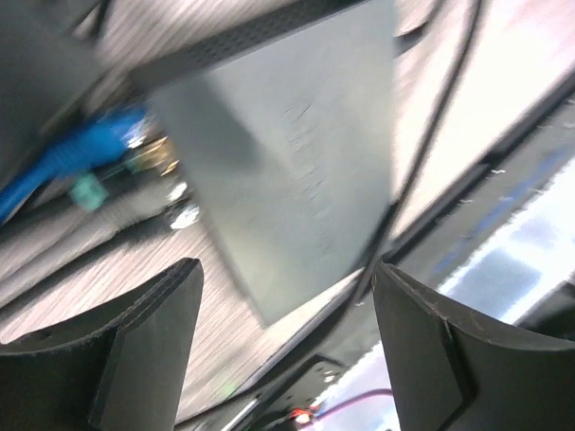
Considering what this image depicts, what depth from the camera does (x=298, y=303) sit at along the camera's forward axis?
238 mm

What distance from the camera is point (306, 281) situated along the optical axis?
0.226m

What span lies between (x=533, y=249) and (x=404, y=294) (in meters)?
0.490

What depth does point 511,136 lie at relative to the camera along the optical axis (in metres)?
0.299

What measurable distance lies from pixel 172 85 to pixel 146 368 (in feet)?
0.275

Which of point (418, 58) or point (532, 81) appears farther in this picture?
point (532, 81)

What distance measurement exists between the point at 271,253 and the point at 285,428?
0.771ft

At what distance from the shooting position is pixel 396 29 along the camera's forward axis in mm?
149

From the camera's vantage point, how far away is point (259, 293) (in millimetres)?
209

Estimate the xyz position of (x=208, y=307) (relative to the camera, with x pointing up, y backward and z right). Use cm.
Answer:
(-5.6, -22.7, -4.8)

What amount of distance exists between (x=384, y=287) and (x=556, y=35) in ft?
0.770

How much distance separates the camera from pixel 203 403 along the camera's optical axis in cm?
29.7

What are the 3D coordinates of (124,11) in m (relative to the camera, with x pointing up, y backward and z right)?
(0.065, -0.120, -0.052)

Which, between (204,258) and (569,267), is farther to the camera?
(569,267)

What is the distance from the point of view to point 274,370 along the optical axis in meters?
0.336

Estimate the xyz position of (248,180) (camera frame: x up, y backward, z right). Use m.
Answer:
(0.015, -0.157, -0.016)

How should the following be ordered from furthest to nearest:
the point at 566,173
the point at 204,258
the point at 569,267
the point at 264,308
1. the point at 569,267
2. the point at 566,173
3. the point at 264,308
4. the point at 204,258

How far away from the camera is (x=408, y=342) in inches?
4.05

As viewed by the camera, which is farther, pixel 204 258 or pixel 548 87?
pixel 548 87

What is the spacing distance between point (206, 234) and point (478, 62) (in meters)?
0.189

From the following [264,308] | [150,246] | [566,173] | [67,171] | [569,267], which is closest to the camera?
[67,171]

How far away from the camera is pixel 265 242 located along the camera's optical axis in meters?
0.186

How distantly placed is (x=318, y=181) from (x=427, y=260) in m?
0.213
